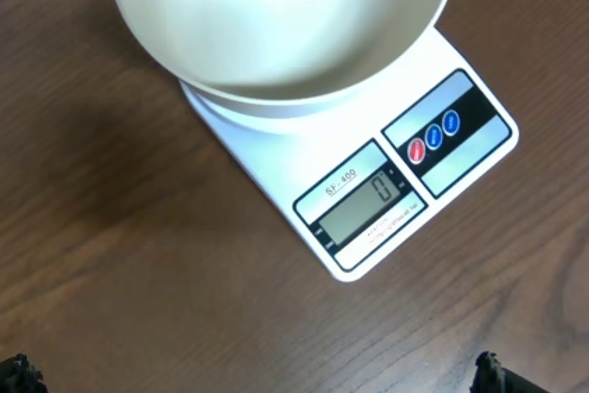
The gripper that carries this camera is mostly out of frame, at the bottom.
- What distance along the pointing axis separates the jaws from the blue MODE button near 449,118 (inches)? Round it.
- 9 inches forward.
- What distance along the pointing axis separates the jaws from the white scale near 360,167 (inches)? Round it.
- 8 inches forward.
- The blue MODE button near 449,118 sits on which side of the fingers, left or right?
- Looks like right.
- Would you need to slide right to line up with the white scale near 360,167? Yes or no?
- yes
